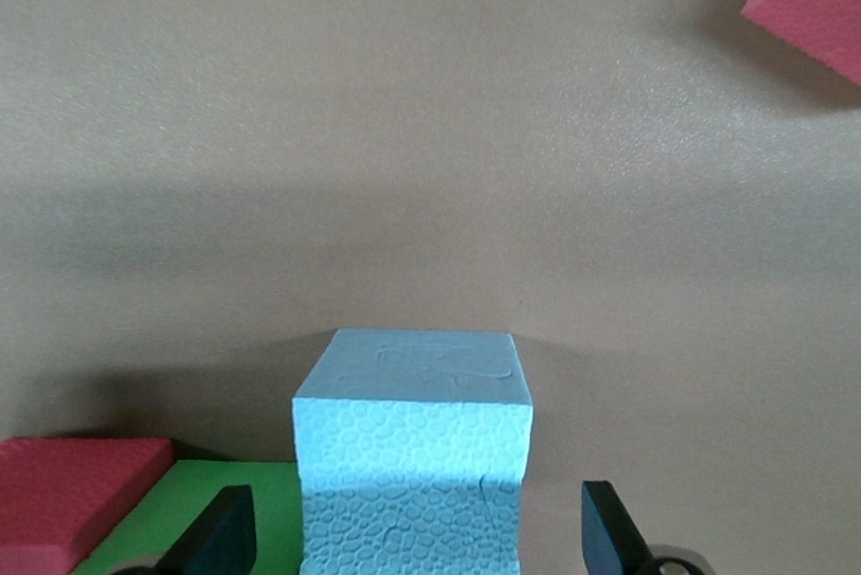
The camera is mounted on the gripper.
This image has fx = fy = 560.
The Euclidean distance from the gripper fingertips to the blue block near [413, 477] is 1.1 inches.
